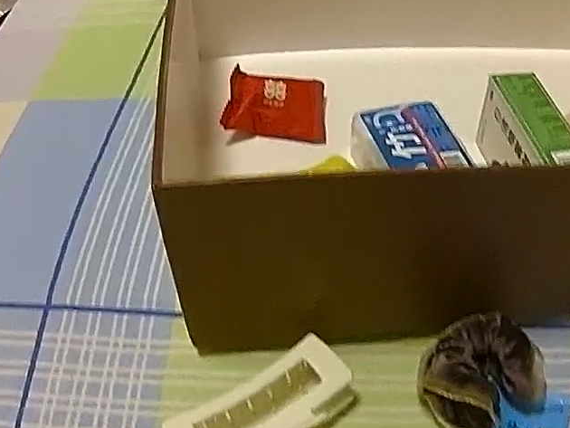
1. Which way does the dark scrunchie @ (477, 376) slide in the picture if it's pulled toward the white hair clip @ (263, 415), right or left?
Left.
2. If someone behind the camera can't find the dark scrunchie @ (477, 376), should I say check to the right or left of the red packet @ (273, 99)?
Right.
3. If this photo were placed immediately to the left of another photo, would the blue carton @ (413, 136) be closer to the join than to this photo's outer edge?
Yes.
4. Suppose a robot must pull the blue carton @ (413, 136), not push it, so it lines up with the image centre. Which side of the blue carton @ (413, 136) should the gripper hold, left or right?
Left.
